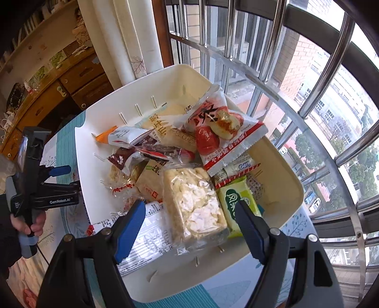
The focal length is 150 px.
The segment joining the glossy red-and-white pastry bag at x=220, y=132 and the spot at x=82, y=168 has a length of 20.1 centimeters.
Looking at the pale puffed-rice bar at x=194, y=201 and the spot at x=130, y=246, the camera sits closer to the spot at x=130, y=246.
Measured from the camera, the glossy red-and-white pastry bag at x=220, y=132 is 16.8 centimeters away.
